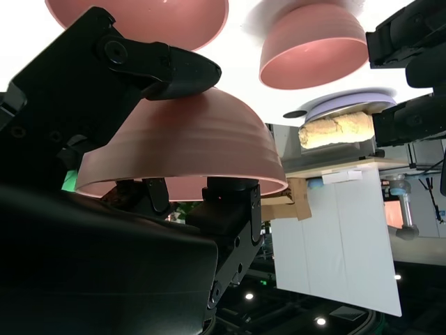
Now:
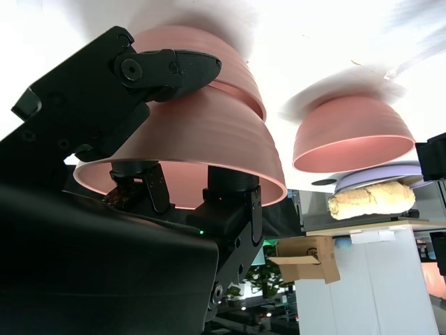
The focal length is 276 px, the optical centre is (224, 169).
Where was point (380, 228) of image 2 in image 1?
[349, 167]
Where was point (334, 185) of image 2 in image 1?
[304, 118]
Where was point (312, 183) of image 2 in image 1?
[284, 116]
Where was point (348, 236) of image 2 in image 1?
[320, 177]
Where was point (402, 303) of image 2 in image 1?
[364, 233]
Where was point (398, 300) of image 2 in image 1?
[361, 231]
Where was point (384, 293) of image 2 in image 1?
[349, 226]
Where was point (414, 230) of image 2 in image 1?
[380, 169]
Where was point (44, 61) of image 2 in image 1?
out of view
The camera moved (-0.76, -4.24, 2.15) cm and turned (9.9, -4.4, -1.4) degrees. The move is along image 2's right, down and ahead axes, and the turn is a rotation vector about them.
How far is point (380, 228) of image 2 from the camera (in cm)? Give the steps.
Match in image 1: (349, 167)
Lens distortion: small
With the camera's turn undone = (349, 167) rotated by (-9.9, 4.4, 1.4) degrees = (377, 220)
Parallax in y = 220 - 228 = -8 px, too small to triangulate
Depth ≈ 147.1 cm
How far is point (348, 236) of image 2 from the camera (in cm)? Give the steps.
Match in image 1: (320, 177)
Lens distortion: small
With the camera's turn undone = (320, 177) rotated by (-9.9, 4.4, 1.4) degrees = (346, 229)
Parallax in y = 229 - 236 = -7 px, too small to triangulate
Depth ≈ 182.8 cm
